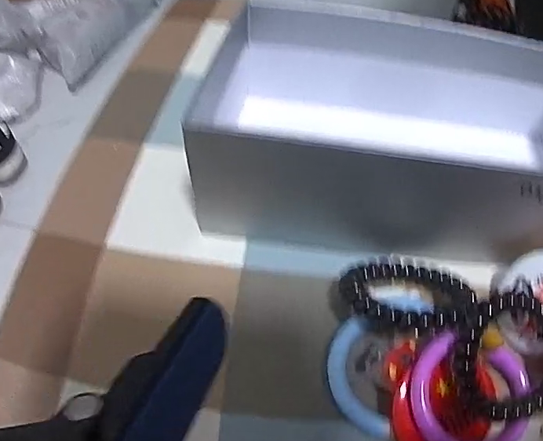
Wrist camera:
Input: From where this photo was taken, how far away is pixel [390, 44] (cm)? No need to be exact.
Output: Maybe 23 cm.
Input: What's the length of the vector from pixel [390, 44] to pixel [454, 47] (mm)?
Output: Roughly 33 mm in a straight line.
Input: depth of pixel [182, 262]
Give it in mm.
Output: Roughly 205 mm from the viewpoint.
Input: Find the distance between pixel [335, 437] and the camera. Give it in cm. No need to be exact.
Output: It's 16 cm away.
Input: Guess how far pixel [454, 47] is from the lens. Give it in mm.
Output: I'd say 222 mm.
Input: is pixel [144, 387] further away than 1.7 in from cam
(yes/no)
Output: Yes
